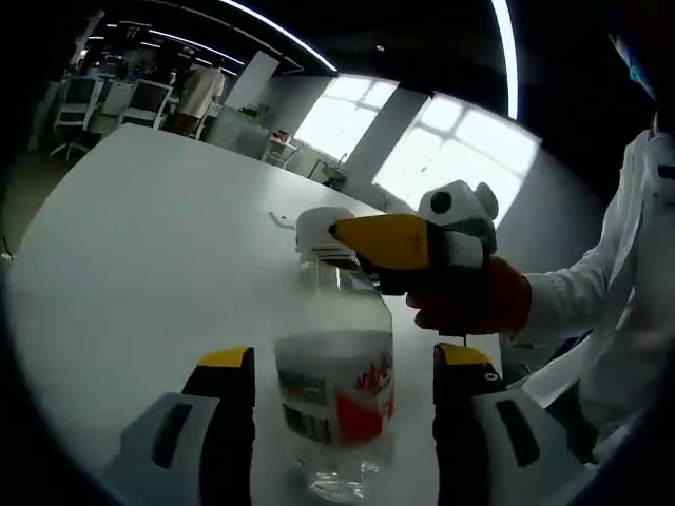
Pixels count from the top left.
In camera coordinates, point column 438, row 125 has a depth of 99.0in.
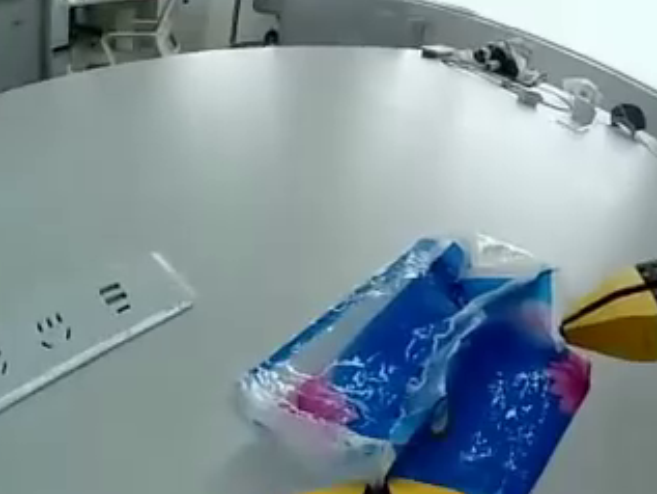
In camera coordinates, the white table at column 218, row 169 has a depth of 14.5in.
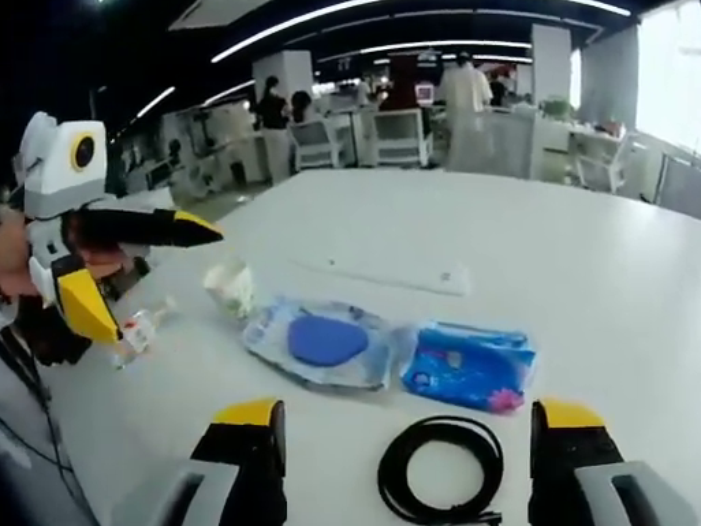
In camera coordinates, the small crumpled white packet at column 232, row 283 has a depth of 14.6in.
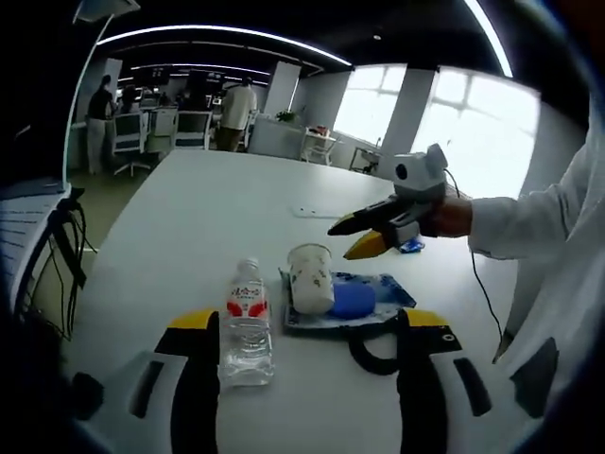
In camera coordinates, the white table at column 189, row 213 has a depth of 15.4in.
